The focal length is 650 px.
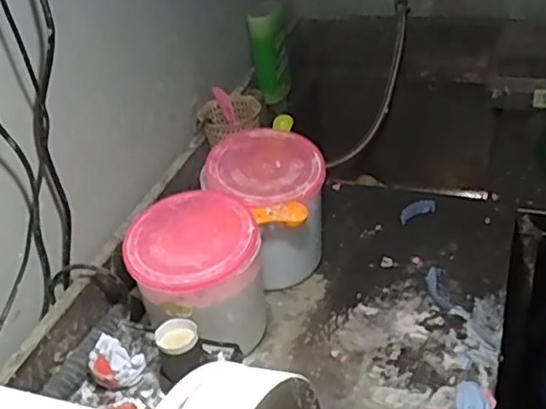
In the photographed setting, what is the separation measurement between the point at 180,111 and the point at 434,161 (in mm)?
613

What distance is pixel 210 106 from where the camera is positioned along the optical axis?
3.392ft

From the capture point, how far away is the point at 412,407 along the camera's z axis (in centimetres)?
72.9

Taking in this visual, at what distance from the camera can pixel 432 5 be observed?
1.32 m

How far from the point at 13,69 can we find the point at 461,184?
3.303 ft

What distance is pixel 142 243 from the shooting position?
29.70 inches

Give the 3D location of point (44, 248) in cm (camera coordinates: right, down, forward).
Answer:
(-26.8, 5.2, 76.6)

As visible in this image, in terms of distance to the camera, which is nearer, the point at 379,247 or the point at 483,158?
the point at 379,247

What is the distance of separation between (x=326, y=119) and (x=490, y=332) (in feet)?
2.36

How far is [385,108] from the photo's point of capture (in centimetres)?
132.8

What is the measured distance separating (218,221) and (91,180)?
0.20m

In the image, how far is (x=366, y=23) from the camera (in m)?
1.33

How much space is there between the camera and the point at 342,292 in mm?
885

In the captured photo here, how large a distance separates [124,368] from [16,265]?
0.18 meters

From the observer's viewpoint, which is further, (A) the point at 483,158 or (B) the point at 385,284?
(A) the point at 483,158

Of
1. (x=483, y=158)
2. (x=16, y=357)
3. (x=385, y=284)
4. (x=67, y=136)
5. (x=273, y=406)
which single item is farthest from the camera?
(x=483, y=158)

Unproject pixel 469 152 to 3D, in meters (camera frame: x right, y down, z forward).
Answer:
(0.416, -0.111, 1.372)

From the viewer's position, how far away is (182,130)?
3.477 feet

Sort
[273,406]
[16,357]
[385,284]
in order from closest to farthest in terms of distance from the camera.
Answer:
1. [273,406]
2. [16,357]
3. [385,284]

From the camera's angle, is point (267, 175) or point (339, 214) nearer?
point (267, 175)

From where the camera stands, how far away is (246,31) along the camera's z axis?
1.15 metres

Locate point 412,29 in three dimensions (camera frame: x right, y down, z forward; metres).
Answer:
(0.290, -0.364, 1.349)

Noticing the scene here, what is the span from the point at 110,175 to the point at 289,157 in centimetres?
24.8
